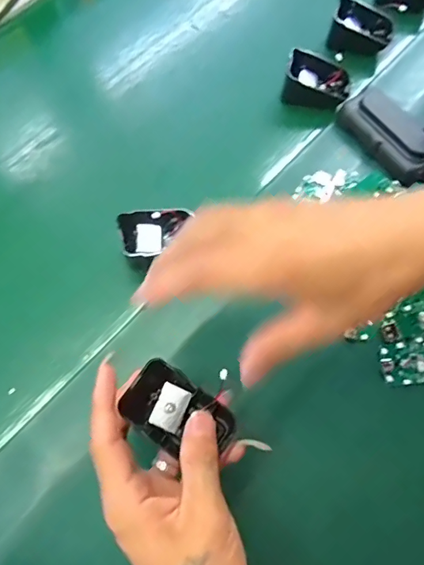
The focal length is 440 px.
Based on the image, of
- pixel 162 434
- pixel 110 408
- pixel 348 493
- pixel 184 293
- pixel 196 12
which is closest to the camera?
pixel 184 293

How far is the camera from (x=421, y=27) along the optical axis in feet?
1.790

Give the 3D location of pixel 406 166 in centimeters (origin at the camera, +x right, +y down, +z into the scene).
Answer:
(17.9, -10.7, 41.6)

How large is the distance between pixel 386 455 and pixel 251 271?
20.9 cm

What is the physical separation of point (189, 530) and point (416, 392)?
0.699 ft

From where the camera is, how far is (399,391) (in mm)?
351

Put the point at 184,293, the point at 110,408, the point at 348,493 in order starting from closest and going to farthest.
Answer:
the point at 184,293
the point at 110,408
the point at 348,493

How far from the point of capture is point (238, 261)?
226 mm

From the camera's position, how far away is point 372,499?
0.328 meters

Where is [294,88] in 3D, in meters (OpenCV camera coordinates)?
(0.083, -0.194, 0.449)

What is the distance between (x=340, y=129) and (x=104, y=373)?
1.113 ft

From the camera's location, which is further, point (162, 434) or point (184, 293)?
point (162, 434)

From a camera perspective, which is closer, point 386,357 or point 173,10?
point 386,357

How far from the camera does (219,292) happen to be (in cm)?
22.9

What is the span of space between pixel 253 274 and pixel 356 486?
0.207 m

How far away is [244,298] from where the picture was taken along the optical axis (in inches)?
9.13

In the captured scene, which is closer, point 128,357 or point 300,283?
point 300,283

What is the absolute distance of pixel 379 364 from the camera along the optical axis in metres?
0.355

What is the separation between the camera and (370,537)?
31.7cm

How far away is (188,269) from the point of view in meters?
0.226

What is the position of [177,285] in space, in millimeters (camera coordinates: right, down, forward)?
(-18, 2, 225)

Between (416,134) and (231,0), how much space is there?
0.288 meters
